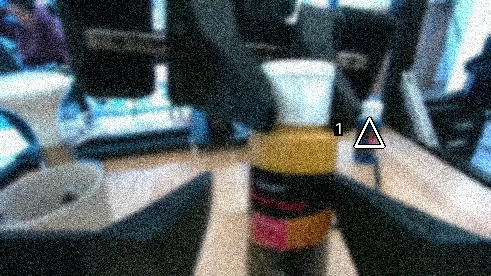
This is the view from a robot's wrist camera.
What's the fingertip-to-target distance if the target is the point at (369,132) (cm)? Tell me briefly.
32.9 centimetres from the fingertips.
